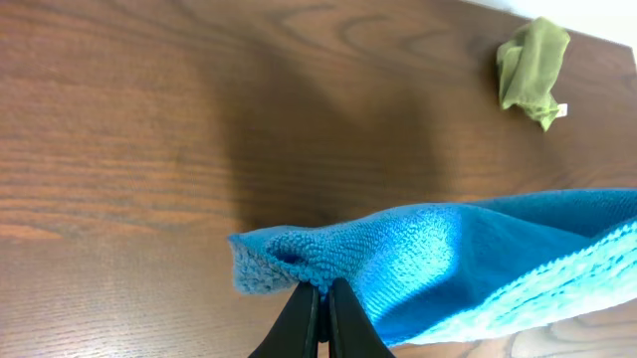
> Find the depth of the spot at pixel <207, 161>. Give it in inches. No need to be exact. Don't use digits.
Thirteen inches
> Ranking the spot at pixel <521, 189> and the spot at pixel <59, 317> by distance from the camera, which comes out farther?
The spot at pixel <521, 189>
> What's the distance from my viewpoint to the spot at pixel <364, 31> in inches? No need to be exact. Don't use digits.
Eighteen inches
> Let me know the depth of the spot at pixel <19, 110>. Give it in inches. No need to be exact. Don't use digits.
Eleven inches
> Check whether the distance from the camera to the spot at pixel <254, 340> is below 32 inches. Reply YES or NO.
YES
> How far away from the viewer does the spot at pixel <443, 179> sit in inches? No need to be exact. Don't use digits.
Eighteen inches
